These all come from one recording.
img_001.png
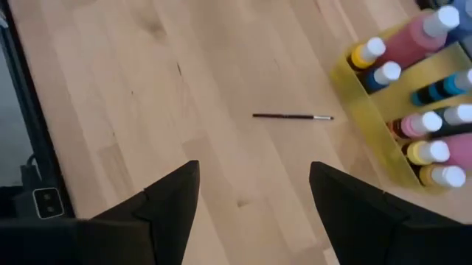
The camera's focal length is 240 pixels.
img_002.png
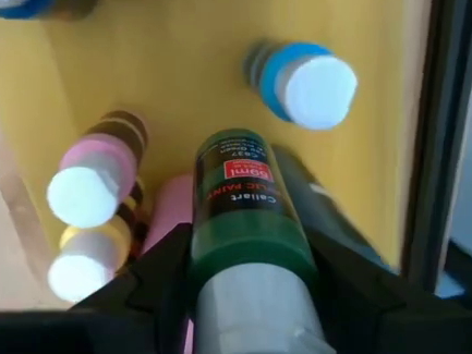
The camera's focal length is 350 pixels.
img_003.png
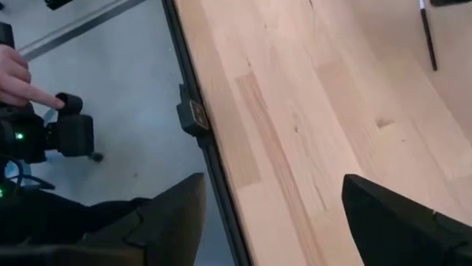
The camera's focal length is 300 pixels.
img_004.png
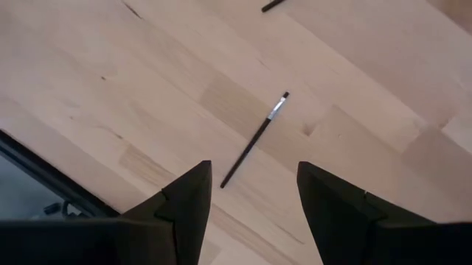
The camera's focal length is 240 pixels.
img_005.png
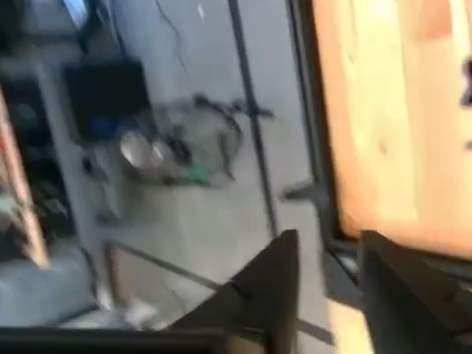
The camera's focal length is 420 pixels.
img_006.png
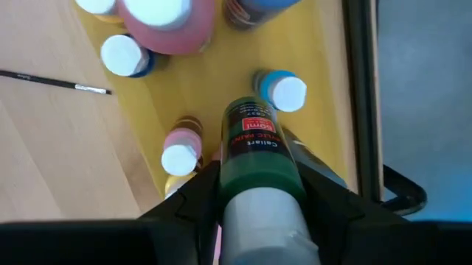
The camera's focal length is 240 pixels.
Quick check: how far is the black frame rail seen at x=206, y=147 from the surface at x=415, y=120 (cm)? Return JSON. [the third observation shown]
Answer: {"result_cm": 31.9}
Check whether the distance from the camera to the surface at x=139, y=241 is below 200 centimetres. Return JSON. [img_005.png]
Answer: {"result": false}
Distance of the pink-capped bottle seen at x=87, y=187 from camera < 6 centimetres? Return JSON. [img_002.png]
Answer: {"result": false}
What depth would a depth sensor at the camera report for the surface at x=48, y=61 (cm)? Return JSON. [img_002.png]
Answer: {"result_cm": 20.5}
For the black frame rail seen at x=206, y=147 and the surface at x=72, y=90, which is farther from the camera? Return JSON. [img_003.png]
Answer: {"result": "surface at x=72, y=90"}
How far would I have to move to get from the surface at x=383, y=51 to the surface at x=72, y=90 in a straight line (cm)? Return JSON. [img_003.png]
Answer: {"result_cm": 182.4}
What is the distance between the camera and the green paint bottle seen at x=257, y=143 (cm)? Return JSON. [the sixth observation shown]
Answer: {"result_cm": 9.1}
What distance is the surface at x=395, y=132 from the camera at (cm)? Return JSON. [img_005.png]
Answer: {"result_cm": 37.1}
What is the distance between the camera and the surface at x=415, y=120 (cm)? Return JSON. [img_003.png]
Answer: {"result_cm": 40.7}
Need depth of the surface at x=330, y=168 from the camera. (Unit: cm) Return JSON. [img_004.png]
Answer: {"result_cm": 29.0}
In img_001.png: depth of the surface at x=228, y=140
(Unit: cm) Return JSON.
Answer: {"result_cm": 40.0}
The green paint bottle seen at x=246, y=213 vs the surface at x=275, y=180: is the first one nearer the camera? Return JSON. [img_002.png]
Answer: {"result": true}
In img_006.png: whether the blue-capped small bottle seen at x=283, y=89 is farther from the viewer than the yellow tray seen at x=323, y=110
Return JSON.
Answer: {"result": false}
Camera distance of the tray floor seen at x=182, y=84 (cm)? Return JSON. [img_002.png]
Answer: {"result_cm": 22.0}
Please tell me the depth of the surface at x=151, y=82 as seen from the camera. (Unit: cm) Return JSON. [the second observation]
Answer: {"result_cm": 21.8}
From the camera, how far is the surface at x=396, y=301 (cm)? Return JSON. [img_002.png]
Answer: {"result_cm": 6.4}
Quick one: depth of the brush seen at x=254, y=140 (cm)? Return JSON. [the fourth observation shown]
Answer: {"result_cm": 29.1}
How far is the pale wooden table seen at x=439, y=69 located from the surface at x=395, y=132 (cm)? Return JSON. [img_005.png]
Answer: {"result_cm": 7.0}
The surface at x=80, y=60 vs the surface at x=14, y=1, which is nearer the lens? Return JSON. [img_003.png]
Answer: {"result": "surface at x=80, y=60"}
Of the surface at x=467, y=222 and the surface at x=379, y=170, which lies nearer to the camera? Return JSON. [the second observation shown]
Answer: {"result": "surface at x=379, y=170"}
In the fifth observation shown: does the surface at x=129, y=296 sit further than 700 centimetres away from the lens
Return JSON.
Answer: {"result": false}
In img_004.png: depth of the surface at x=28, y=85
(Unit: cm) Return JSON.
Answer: {"result_cm": 30.6}
